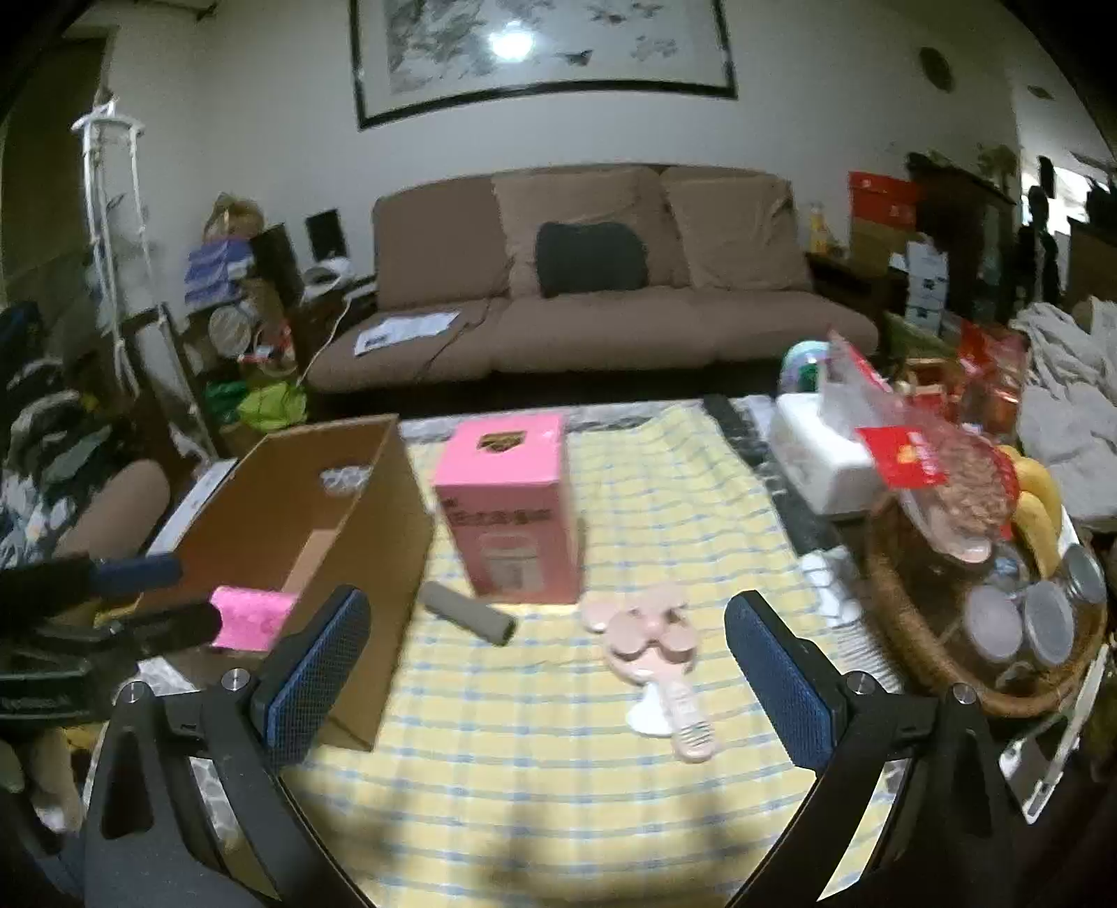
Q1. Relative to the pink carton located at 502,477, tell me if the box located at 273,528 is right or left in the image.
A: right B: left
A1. B

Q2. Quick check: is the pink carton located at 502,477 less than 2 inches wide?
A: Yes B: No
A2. B

